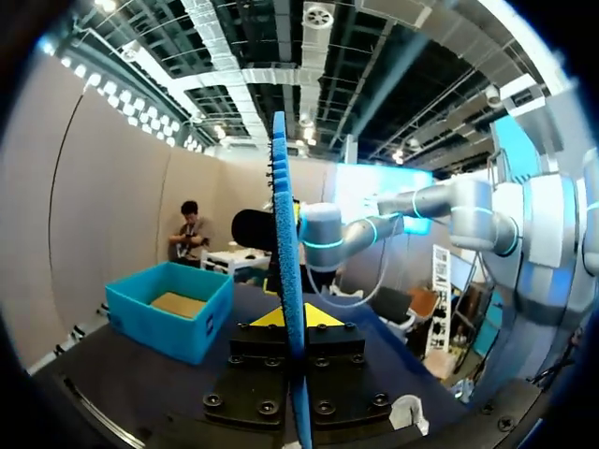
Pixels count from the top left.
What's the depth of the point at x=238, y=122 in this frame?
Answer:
5.8 metres.
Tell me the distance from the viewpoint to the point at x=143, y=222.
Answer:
1.7 metres.
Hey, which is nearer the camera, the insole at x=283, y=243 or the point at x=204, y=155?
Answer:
The insole at x=283, y=243.
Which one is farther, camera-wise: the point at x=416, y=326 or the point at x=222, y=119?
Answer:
The point at x=222, y=119.
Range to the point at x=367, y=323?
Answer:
0.7 metres.
